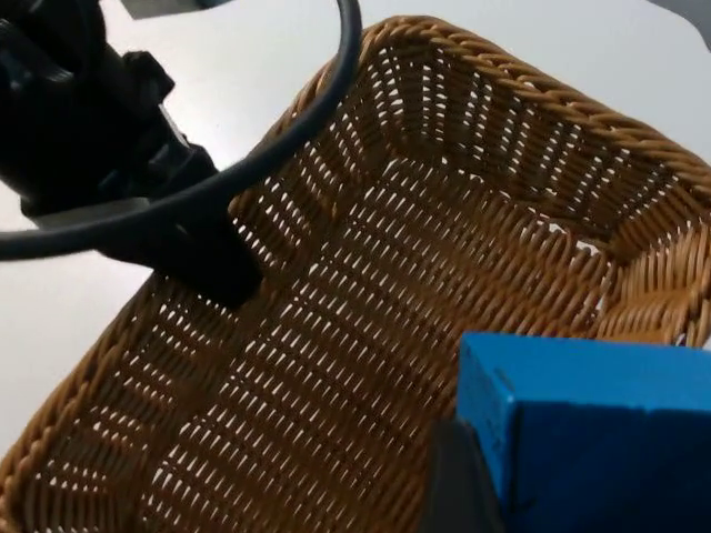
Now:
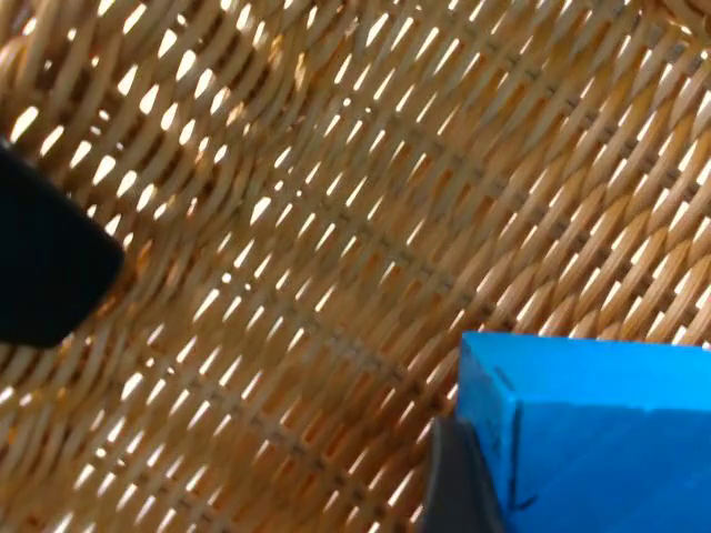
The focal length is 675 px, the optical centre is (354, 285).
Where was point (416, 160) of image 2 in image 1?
[385, 249]
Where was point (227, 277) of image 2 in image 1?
[296, 298]
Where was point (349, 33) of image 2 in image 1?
[356, 195]
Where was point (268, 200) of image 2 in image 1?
[317, 264]
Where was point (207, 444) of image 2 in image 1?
[283, 374]
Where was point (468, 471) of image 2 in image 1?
on the gripper
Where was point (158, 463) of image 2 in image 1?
[260, 382]
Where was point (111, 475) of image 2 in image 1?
[238, 387]
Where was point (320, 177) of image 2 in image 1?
[341, 254]
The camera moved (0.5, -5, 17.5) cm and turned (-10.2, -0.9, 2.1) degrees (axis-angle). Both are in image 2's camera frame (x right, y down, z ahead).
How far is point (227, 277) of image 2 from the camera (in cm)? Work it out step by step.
In image 1: (296, 298)
Lens distortion: small
Corrected for the turn = (296, 298) rotated by (10.2, 0.9, -2.1) degrees = (304, 179)
Parallax in y = 179 - 277 = -98 px
Pixels from centre = 179 - 285 = -106 px
Depth = (focal length * move down - pixels from centre * move ahead) / parallax = (675 * (-5) - (-106) * 17.5) / (-98) = (-3375 - (-1855)) / (-98) = -1520 / (-98) = 15.5 cm
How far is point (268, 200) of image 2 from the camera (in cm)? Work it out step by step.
In image 1: (317, 264)
Lens distortion: small
Corrected for the turn = (317, 264) rotated by (10.2, 0.9, -2.1) degrees = (324, 143)
Parallax in y = 143 - 200 = -57 px
Pixels from centre = 143 - 285 = -142 px
Depth = (focal length * move down - pixels from centre * move ahead) / parallax = (675 * (-5) - (-142) * 17.5) / (-57) = (-3375 - (-2485)) / (-57) = -890 / (-57) = 15.6 cm
